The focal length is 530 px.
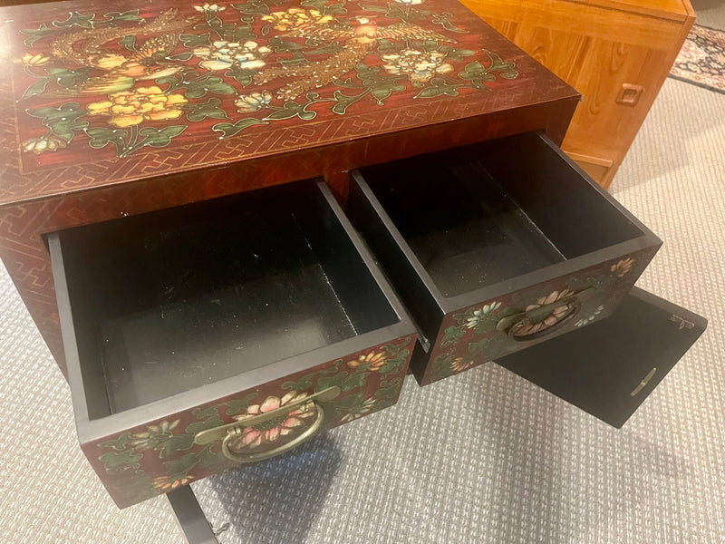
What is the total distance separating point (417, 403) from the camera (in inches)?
41.5

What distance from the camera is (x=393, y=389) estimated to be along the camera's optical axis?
61cm

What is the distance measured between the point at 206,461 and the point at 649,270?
1.23 meters

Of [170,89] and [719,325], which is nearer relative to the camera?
[170,89]

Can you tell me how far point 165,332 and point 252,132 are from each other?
288mm

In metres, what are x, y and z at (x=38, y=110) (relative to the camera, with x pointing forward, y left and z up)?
(0.65, 0.40, 0.20)

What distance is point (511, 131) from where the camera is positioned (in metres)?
0.80

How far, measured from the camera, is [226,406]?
1.59 feet

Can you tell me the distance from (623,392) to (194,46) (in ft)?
3.13

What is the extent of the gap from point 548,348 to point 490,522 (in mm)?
342

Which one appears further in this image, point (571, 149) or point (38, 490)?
point (571, 149)

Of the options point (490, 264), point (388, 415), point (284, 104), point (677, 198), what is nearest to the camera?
point (284, 104)

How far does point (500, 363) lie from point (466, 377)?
0.27 ft

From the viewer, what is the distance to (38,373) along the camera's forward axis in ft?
3.35

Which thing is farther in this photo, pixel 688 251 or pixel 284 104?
pixel 688 251

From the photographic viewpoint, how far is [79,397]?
46cm

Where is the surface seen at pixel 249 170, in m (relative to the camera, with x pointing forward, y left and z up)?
(0.65, 0.14, 0.12)

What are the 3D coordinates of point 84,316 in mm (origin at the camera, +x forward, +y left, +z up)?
(642, 336, -54)

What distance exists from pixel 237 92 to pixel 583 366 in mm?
801

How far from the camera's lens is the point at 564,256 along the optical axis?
842 millimetres

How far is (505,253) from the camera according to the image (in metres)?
0.85

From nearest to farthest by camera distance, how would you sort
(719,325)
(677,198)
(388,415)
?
(388,415)
(719,325)
(677,198)

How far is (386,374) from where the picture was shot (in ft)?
1.90
